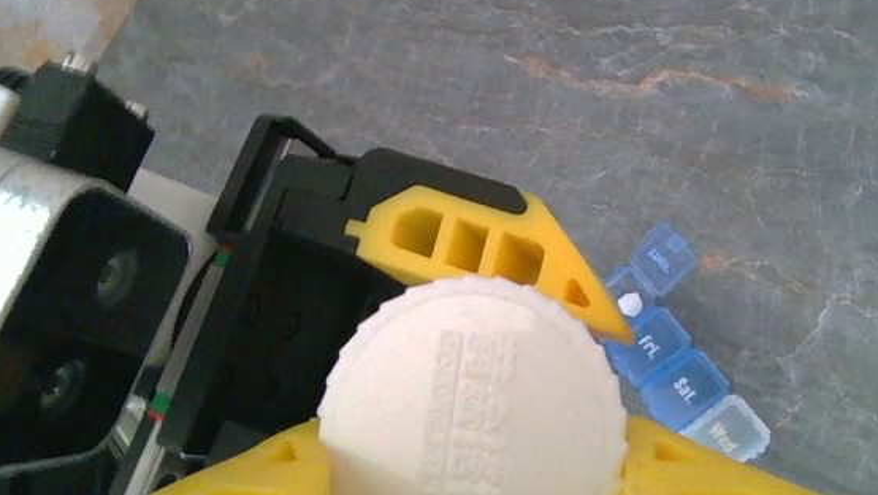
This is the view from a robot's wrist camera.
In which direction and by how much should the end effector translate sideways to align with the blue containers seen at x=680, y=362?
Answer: Right 10 cm
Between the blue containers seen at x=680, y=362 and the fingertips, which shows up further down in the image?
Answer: The fingertips
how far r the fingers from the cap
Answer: 2 cm
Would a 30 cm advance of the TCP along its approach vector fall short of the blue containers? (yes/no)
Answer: No
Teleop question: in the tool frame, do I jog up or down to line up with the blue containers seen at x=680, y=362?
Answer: Down
